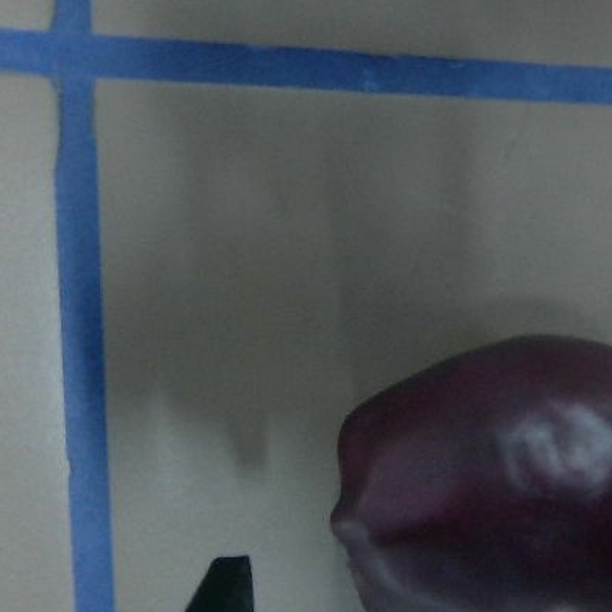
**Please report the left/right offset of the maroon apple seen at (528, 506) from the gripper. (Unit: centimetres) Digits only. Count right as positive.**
1.2

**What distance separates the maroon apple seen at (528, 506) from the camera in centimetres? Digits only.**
15.5

